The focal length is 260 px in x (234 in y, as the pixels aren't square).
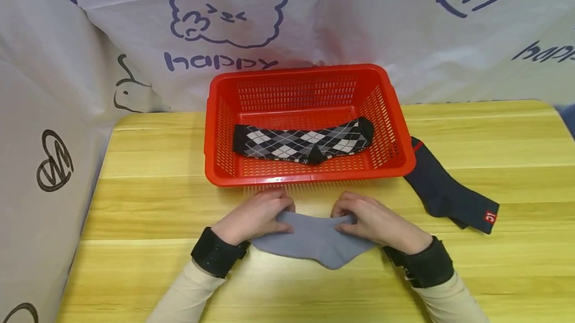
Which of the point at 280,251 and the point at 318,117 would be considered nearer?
the point at 280,251

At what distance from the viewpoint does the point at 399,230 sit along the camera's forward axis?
1.242ft

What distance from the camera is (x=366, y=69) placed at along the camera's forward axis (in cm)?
53.0

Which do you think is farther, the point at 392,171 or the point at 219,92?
the point at 219,92

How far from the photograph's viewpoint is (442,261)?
36.6cm

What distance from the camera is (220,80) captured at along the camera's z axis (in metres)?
0.51

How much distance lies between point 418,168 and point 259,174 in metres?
0.33

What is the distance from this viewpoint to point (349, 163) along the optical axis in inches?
21.55

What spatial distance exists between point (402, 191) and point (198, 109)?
494 mm

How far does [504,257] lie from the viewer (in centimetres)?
46.0

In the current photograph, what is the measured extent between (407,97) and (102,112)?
66.2 cm

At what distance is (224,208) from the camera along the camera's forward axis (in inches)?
19.74

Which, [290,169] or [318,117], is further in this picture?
[318,117]

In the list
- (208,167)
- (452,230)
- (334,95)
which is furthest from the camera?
(334,95)

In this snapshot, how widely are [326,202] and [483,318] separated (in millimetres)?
283

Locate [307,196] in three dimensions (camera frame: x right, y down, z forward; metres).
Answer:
(0.039, 0.077, 0.506)

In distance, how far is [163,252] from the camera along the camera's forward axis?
18.08 inches

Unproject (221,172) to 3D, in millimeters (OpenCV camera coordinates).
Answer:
(-118, 21, 452)

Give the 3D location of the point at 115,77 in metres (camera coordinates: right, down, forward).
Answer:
(-0.337, -0.183, 0.490)

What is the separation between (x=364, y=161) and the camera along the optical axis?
54.5cm

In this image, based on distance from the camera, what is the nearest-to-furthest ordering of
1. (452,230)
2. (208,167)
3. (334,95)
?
(208,167) → (452,230) → (334,95)

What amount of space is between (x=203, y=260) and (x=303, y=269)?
18.7cm

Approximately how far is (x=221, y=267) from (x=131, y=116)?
463 millimetres
